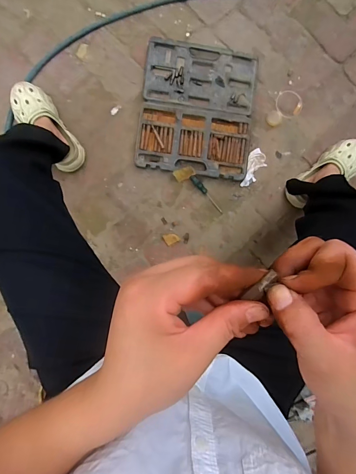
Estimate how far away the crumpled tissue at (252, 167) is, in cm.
96.9
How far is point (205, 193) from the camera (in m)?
0.94
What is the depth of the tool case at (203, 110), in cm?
94.3
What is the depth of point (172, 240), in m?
0.94
